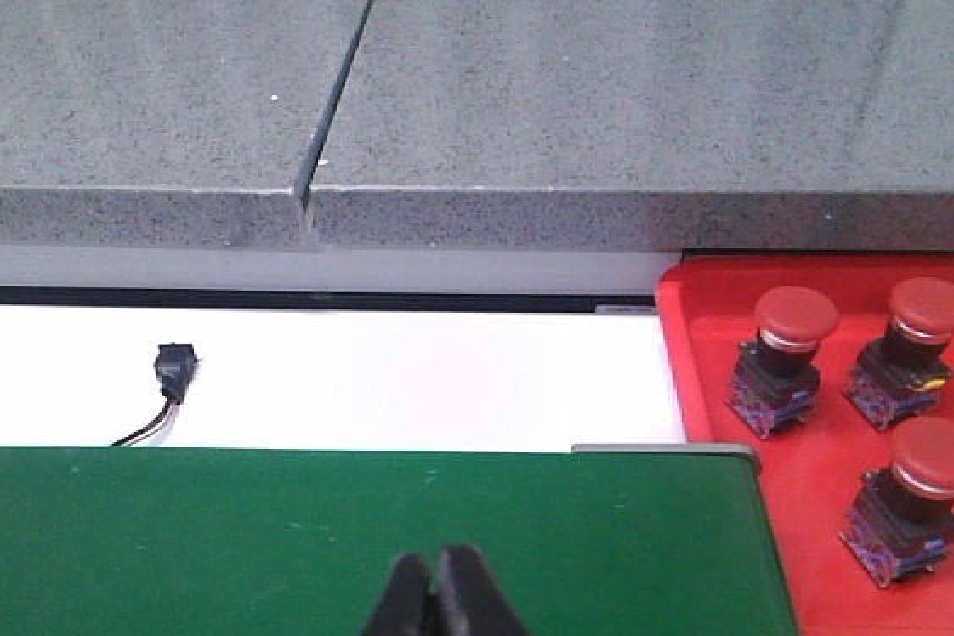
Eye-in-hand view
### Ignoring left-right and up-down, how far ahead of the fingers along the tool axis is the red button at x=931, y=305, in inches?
11.6 inches.

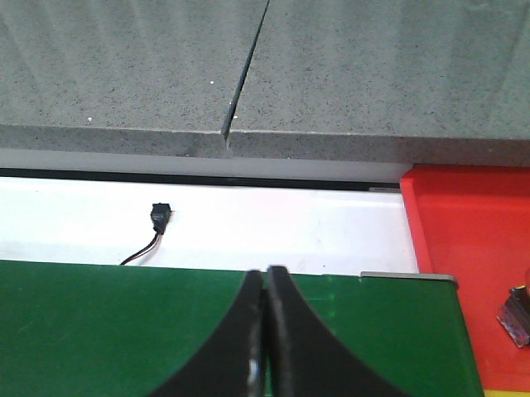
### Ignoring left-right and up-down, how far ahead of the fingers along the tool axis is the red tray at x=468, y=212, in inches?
13.6 inches.

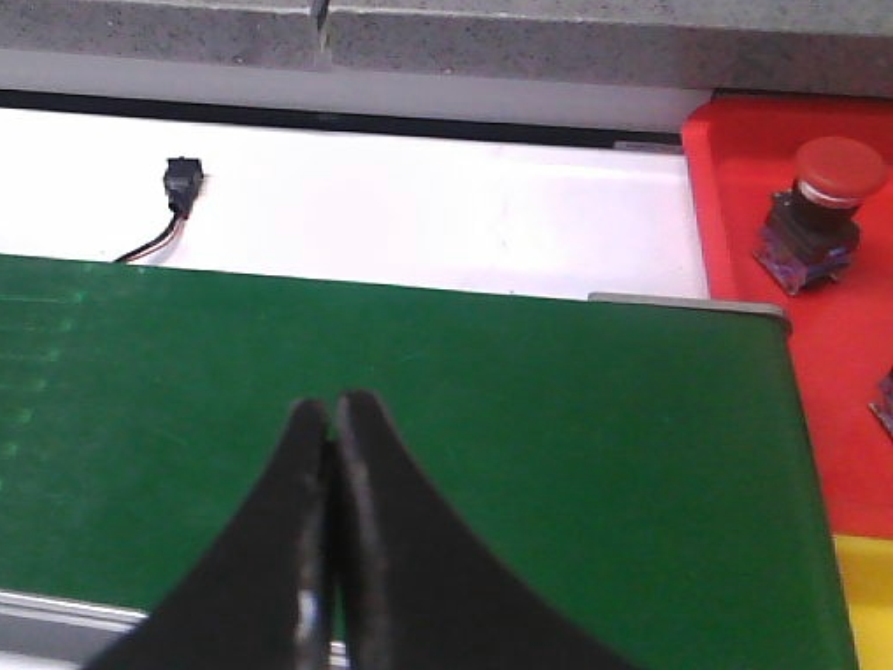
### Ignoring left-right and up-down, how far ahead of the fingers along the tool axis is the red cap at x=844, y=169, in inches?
10.9 inches.

